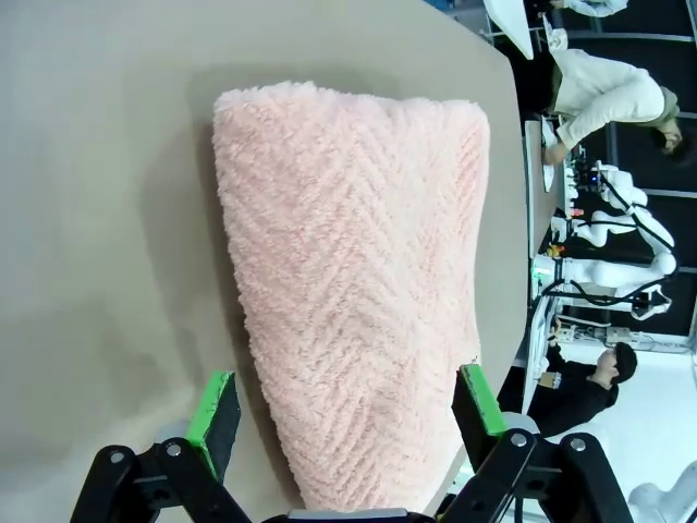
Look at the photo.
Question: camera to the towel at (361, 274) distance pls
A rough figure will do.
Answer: Along the camera's viewing axis, the towel at (361, 274) is 16 centimetres out.

